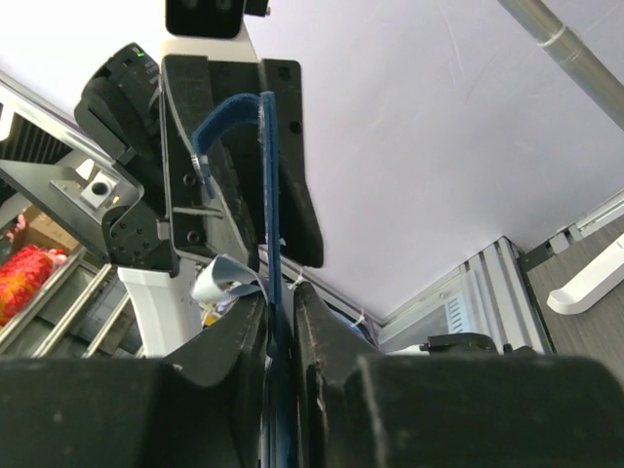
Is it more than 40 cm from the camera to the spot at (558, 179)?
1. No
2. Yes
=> 2. Yes
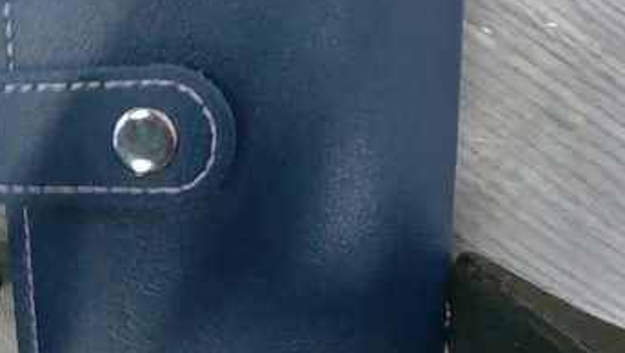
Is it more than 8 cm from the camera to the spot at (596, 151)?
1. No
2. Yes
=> 2. Yes
